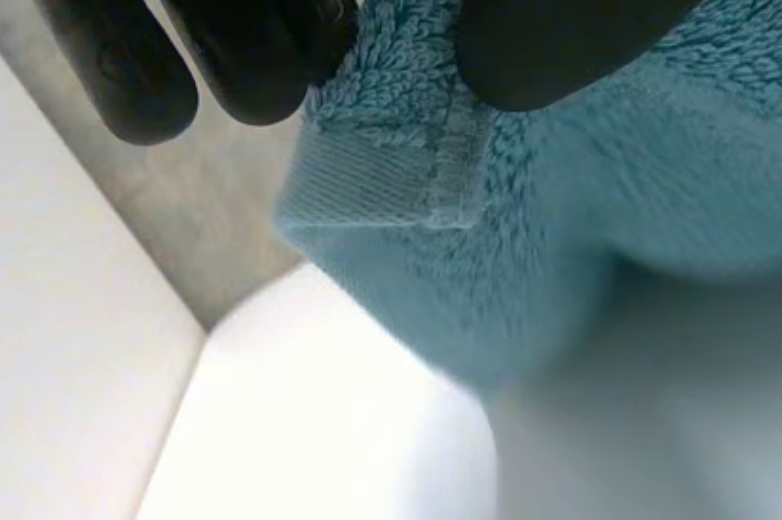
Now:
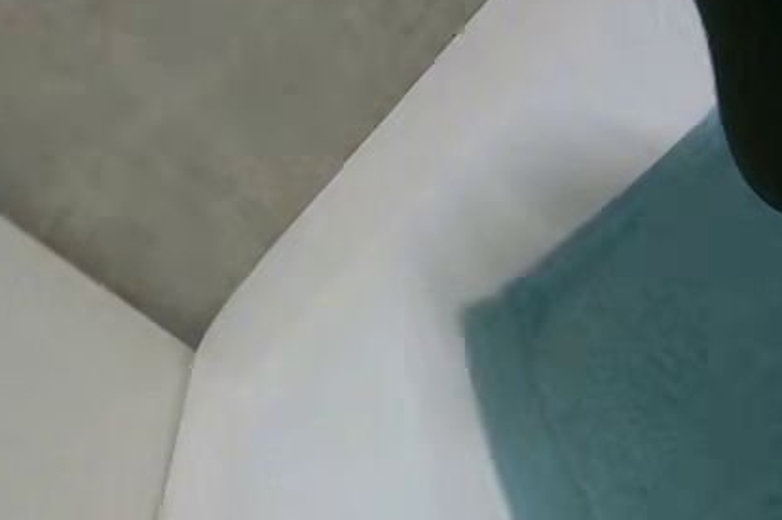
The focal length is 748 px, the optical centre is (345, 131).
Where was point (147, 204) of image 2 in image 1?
[205, 203]
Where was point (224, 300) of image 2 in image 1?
[242, 300]
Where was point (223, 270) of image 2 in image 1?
[248, 275]
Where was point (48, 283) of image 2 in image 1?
[114, 244]
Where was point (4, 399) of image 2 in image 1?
[73, 323]
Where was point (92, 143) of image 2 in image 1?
[178, 142]
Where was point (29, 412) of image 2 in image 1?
[87, 339]
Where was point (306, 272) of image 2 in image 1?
[321, 296]
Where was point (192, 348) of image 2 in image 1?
[204, 330]
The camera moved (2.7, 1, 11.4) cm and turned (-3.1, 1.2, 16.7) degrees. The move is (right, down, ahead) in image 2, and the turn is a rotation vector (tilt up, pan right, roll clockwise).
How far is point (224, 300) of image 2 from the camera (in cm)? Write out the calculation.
Match in image 1: (242, 300)
Lens distortion: small
Corrected for the turn = (242, 300) rotated by (3.1, -1.2, -16.7) degrees = (274, 283)
Shift in x = 274 − 224 = 50 px
Pixels from centre = 274 − 345 = -71 px
Depth = (focal length × move right − pixels from centre × move ahead) ÷ shift = (748 × 2.7 − (-71) × 11.4) ÷ 50 = (2019.6 − (-809.4)) ÷ 50 = 2829 ÷ 50 = 56.6 cm
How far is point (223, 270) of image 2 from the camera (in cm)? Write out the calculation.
Match in image 1: (248, 275)
Lens distortion: small
Corrected for the turn = (248, 275) rotated by (3.1, -1.2, -16.7) degrees = (273, 258)
Shift in x = 273 − 223 = 50 px
Pixels from centre = 273 − 345 = -72 px
Depth = (focal length × move right − pixels from centre × move ahead) ÷ shift = (748 × 2.7 − (-72) × 11.4) ÷ 50 = (2019.6 − (-820.8)) ÷ 50 = 2840.4 ÷ 50 = 56.8 cm
